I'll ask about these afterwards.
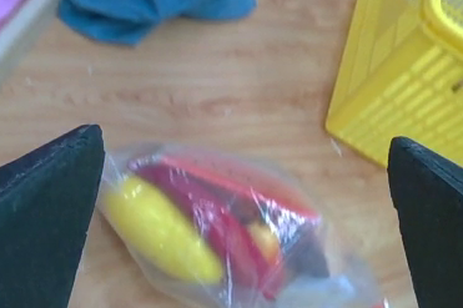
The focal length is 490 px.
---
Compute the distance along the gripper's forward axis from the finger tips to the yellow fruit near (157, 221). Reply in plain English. 75 mm from the fingertips.
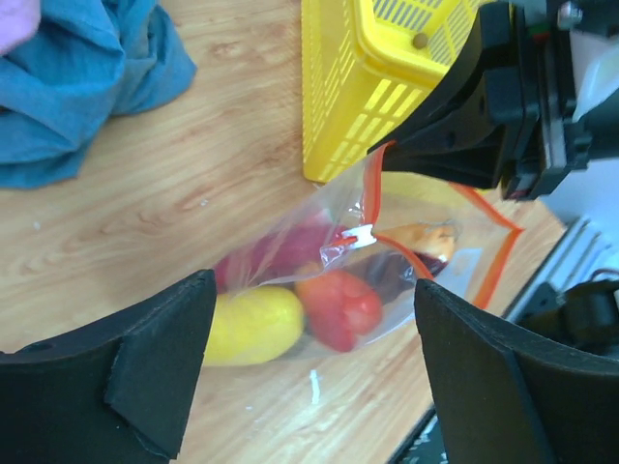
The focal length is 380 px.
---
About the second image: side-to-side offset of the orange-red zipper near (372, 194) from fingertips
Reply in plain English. Approximately 29 mm right.
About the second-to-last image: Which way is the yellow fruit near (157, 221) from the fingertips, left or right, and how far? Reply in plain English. Maybe 68 mm left.
